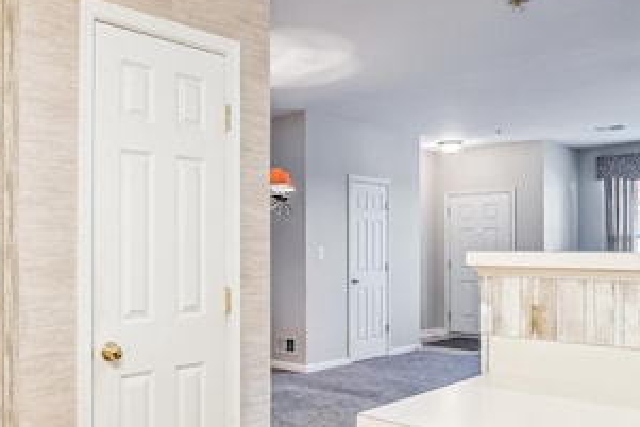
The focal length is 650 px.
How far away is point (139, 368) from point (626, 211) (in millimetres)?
9299

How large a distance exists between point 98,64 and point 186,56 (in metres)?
0.39

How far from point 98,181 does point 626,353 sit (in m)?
1.55

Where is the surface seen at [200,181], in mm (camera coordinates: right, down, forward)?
(-451, -116, 2434)

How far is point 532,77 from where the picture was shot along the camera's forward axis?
6.15 meters

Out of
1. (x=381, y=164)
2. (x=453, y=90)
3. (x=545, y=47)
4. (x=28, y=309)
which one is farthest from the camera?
(x=381, y=164)

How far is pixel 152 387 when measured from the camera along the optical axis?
2183 millimetres

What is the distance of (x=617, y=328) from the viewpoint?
1.58 metres

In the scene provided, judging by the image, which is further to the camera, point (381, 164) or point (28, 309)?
point (381, 164)

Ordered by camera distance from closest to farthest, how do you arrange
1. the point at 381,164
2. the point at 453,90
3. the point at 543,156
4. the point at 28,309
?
the point at 28,309 → the point at 453,90 → the point at 381,164 → the point at 543,156

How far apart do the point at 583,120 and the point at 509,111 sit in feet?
3.97

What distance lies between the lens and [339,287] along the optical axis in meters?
7.16

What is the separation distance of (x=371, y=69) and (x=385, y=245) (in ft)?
9.36

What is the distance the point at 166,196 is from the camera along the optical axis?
7.56ft

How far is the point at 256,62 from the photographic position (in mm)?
2768

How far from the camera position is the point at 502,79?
617 centimetres

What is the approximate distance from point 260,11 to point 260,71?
24 centimetres

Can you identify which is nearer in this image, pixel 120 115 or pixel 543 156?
pixel 120 115

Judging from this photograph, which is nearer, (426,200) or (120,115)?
(120,115)

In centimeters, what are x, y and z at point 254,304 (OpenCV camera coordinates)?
(-28, 38, 265)

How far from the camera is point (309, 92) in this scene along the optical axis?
20.5 feet

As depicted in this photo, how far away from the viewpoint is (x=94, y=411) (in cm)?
200

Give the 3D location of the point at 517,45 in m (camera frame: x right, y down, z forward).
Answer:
(1.36, -1.16, 5.23)
